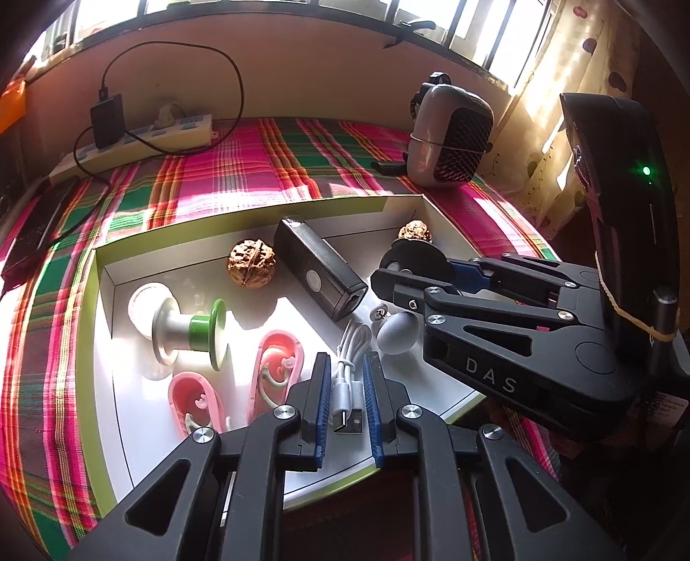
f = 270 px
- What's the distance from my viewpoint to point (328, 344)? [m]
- 0.142 m.
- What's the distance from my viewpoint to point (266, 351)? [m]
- 0.114 m.
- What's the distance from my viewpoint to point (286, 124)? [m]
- 0.349 m.
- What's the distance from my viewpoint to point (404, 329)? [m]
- 0.132 m.
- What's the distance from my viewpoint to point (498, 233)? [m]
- 0.277 m.
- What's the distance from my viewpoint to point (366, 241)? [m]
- 0.198 m.
